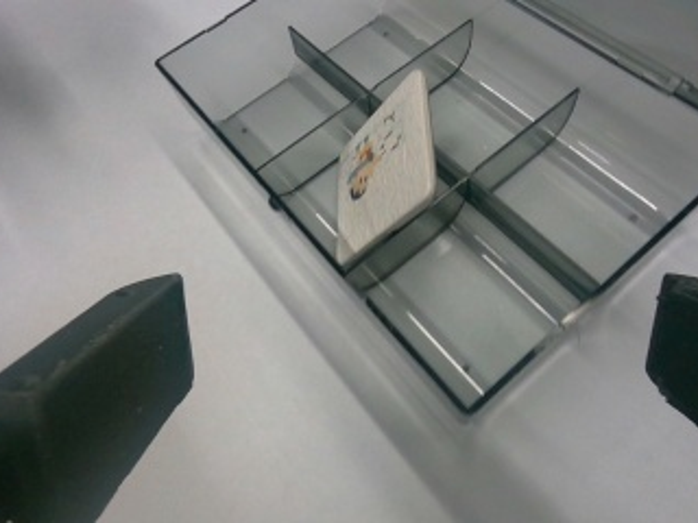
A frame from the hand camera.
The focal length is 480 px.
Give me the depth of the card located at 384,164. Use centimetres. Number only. 17.0
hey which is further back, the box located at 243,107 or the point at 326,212 box located at 243,107
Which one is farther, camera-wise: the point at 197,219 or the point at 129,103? point at 129,103
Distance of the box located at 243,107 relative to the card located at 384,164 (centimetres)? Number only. 10.4
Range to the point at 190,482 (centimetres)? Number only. 16.9
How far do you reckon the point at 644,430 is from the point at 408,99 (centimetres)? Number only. 13.8
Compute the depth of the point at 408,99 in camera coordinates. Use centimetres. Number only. 16.9
